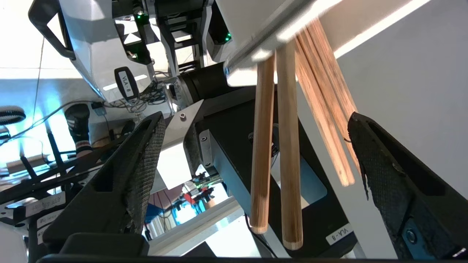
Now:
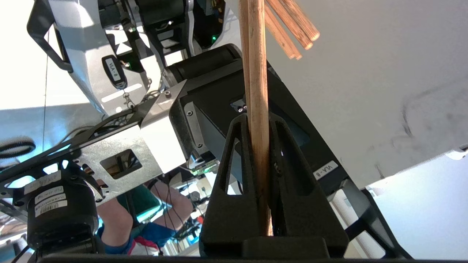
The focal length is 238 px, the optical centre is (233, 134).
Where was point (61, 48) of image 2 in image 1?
[64, 35]
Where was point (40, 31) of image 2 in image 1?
[44, 19]
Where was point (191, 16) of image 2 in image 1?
[209, 12]
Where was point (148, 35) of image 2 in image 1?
[160, 28]
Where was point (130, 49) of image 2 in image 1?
[139, 39]
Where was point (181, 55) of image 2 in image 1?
[192, 50]
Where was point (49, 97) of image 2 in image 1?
[44, 70]
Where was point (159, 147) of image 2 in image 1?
[168, 169]
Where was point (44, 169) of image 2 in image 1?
[49, 191]
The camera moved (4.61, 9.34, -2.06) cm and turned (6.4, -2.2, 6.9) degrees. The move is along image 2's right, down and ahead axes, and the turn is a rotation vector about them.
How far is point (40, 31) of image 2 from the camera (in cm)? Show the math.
Match in image 1: (44, 19)
Lens distortion: small
Corrected for the turn = (44, 19) rotated by (-6.4, 2.2, -6.9) degrees = (56, 74)
Parallax in y = 74 - 31 = 43 px
Pixels from centre = 74 - 134 = -60 px
Depth = (focal length × move down - pixels from centre × move ahead) / parallax = (238 × 9.34 - (-60) × (-2.06)) / 43 = (2222.92 - 123.6) / 43 = 2099.32 / 43 = 48.8 cm
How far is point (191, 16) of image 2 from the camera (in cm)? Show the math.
Match in image 1: (209, 12)
Lens distortion: small
Corrected for the turn = (209, 12) rotated by (-6.4, 2.2, -6.9) degrees = (207, 47)
Parallax in y = 47 - 16 = 31 px
Pixels from centre = 47 - 134 = -87 px
Depth = (focal length × move down - pixels from centre × move ahead) / parallax = (238 × 9.34 - (-87) × (-2.06)) / 31 = (2222.92 - 179.22) / 31 = 2043.7 / 31 = 65.9 cm
